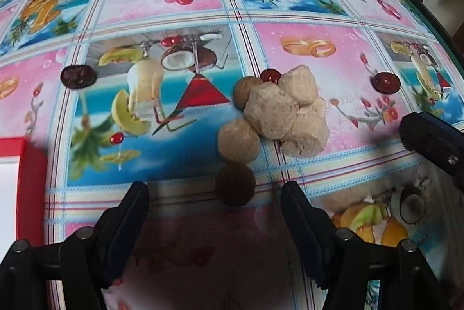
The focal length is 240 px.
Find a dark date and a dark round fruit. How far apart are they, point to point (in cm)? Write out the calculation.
Dark date: at (78, 76), depth ≈ 15.0 cm
Dark round fruit: at (235, 184), depth ≈ 11.4 cm
Gap across the image ≈ 12.4 cm
Depth gap = 15.0 − 11.4 = 3.6 cm
Total distance = √(gap across the image² + depth gap²) = √(12.4² + 3.6²) = 12.9 cm
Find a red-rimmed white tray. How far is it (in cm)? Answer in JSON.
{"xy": [33, 176], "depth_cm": 11.1}
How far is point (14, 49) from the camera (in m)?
0.186
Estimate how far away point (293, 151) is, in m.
0.135
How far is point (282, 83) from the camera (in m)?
0.131
